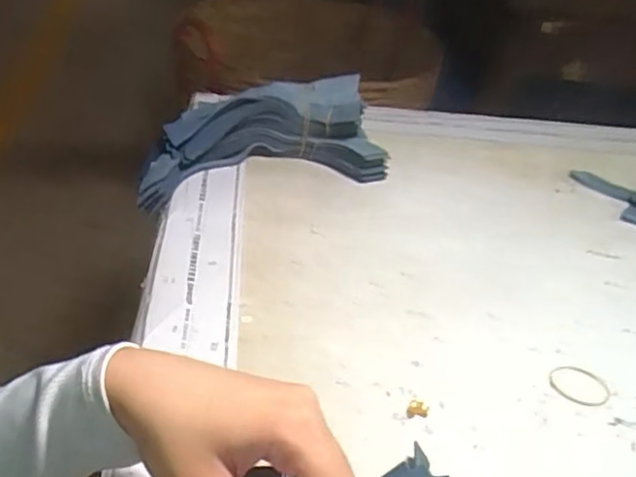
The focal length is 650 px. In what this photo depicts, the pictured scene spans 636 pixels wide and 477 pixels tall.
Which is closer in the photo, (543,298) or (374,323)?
(374,323)

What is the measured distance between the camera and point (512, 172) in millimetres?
723

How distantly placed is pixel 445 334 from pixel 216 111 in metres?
0.297

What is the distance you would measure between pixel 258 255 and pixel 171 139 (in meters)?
0.165

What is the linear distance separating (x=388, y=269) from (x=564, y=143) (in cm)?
35.6

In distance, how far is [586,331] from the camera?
1.682 ft

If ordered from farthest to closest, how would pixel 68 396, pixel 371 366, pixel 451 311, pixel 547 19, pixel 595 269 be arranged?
pixel 547 19 > pixel 595 269 > pixel 451 311 > pixel 371 366 > pixel 68 396

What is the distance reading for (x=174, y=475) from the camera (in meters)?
0.250

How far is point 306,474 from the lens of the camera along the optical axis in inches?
9.87

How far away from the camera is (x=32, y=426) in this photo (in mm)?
278

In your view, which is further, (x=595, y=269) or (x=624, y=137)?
(x=624, y=137)

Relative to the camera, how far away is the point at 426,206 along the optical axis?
0.632m

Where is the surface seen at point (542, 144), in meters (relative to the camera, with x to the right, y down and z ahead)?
(0.255, -0.106, 0.780)

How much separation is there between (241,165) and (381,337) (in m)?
0.245

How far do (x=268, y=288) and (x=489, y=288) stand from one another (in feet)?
0.593

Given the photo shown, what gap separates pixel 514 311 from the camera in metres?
0.519

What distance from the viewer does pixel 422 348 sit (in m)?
0.470

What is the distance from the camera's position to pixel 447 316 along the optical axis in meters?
0.506

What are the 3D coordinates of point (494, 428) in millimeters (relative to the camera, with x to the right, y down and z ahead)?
(112, 122, 420)

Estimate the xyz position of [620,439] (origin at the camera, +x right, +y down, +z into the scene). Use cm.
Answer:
(19.5, 13.1, 43.2)

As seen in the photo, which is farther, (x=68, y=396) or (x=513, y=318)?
(x=513, y=318)

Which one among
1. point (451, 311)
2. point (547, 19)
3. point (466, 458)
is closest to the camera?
point (466, 458)

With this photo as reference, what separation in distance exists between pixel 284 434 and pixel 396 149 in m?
0.505
